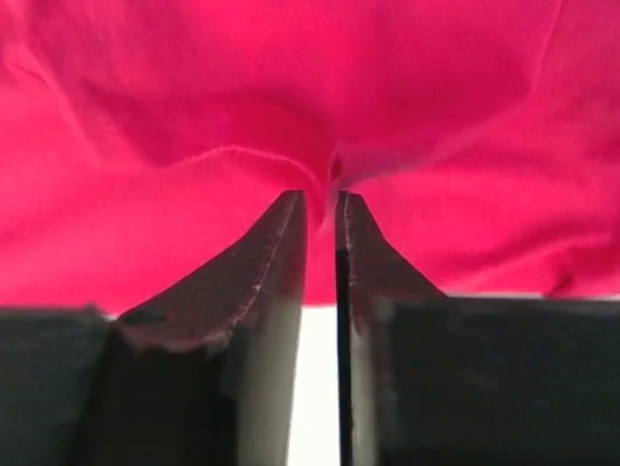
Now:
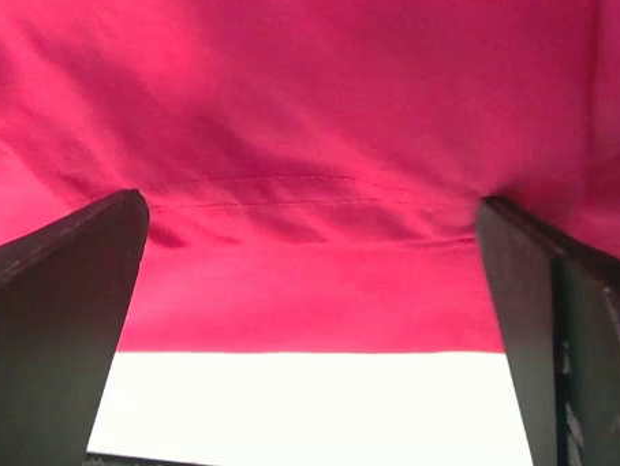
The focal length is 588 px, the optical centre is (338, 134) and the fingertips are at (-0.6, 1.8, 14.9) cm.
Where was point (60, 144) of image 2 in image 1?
[88, 49]
